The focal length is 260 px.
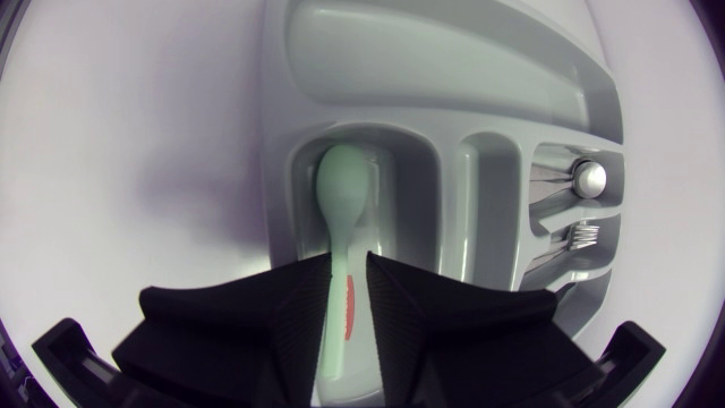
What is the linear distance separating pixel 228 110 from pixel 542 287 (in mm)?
259

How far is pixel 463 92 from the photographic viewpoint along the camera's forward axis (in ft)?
0.48

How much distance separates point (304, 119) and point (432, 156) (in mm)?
52

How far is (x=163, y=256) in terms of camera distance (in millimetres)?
104

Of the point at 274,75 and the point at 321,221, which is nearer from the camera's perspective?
the point at 274,75

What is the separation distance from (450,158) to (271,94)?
7.4 cm

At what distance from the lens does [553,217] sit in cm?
15.7

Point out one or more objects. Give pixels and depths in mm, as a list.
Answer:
- organizer [278,136]: 87 mm
- pale green spoon [342,193]: 109 mm

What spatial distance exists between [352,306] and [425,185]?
77 millimetres

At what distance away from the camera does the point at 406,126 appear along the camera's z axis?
9.4 centimetres

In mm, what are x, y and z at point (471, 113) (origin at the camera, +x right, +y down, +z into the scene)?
(51, -33, 99)

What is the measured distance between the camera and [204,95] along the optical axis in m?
0.10

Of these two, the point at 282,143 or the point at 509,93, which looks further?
the point at 509,93

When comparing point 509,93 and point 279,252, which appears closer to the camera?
point 279,252

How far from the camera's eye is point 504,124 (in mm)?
103

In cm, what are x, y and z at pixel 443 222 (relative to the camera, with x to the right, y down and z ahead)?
(3.8, 1.3, 10.2)

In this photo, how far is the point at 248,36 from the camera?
0.11 metres

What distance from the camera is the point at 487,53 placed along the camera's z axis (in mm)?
150
